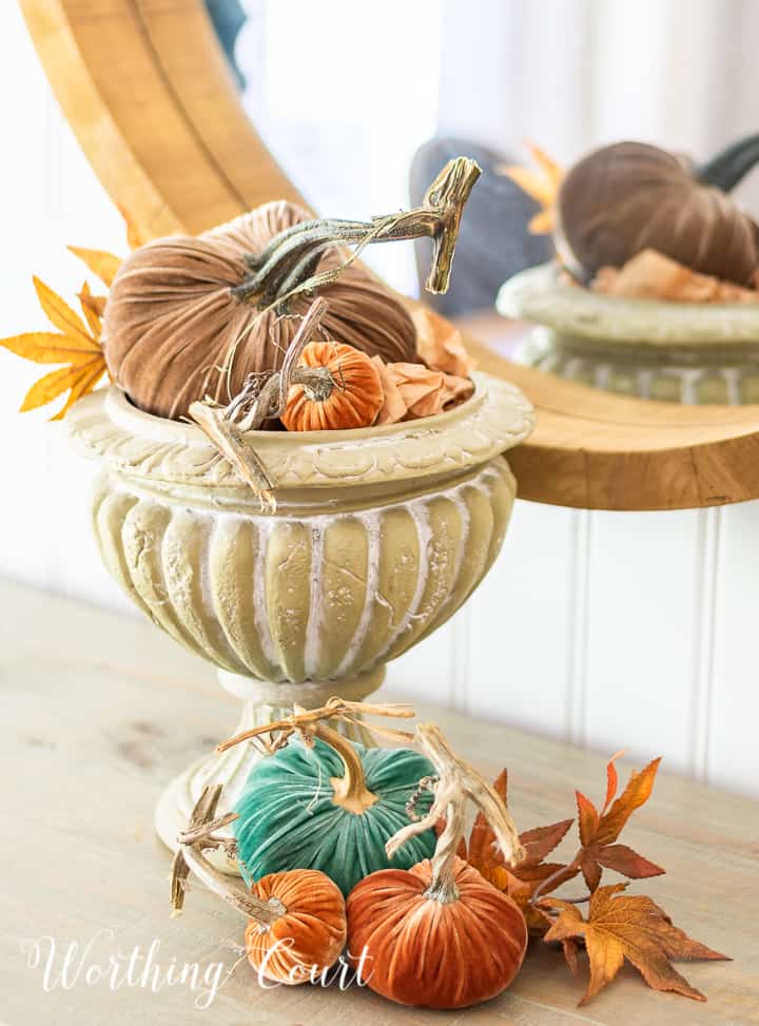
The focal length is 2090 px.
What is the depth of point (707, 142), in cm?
134.6
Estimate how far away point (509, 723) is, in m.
1.523
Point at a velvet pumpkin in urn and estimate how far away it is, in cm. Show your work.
Position in the image: (265, 296)
Edge pixels: (106, 353), (458, 224)
Apparent size = sqrt((458 - 106)^2 + (353 - 224)^2) = 375 px
True size ≈ 21.4 cm
Distance from the camera = focal length * true size / apparent size = 2090 * 21.4 / 375 = 119.3 cm
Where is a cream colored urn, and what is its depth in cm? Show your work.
Position in the image: (303, 555)
Edge pixels: (129, 593), (514, 488)
Apparent size = sqrt((514 - 129)^2 + (593 - 488)^2) = 399 px
True size ≈ 22.7 cm
Distance from the camera = focal length * true size / apparent size = 2090 * 22.7 / 399 = 118.9 cm
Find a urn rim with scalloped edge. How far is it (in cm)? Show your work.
Position in the image: (304, 450)
Edge pixels: (76, 447), (528, 434)
Apparent size = sqrt((528 - 76)^2 + (447 - 434)^2) = 452 px
True size ≈ 25.3 cm
Distance from the camera = focal length * true size / apparent size = 2090 * 25.3 / 452 = 117.0 cm
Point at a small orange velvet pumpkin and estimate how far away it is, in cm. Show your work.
Position in the image: (441, 903)
Edge pixels: (426, 1006), (439, 728)
Apparent size = sqrt((439 - 426)^2 + (1006 - 728)^2) = 278 px
True size ≈ 14.7 cm
Distance from the camera = focal length * true size / apparent size = 2090 * 14.7 / 278 = 110.5 cm
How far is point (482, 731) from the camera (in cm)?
149.8
